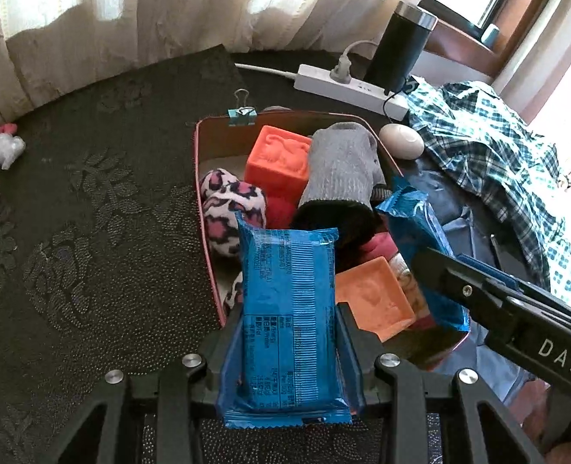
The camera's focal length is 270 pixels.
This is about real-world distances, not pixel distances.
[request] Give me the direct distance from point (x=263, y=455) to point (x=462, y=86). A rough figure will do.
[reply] 35 in
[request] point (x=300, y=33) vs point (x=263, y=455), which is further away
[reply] point (x=300, y=33)
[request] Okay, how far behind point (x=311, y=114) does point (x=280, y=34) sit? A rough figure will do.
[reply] 5 in
